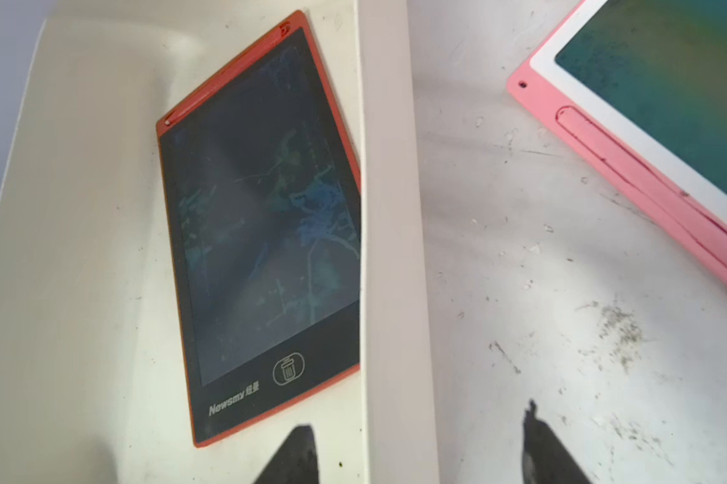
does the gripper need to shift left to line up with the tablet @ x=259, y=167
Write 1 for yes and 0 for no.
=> 1
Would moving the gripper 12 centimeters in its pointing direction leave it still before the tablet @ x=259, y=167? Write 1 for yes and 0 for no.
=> 1
